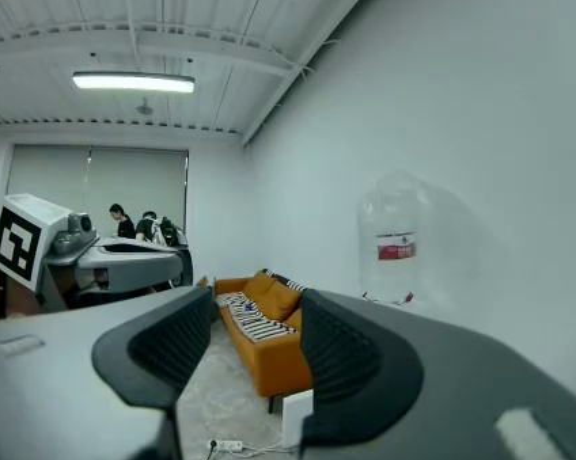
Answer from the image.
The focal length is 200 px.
The point at [383, 196] from the bottle located at [398, 239], distance (mm)? Answer: 179
What's the 3D distance the point at [309, 155] to the point at [216, 61] (mm)? Answer: 1190
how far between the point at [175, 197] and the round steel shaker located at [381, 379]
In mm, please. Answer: Can't see any round steel shaker.
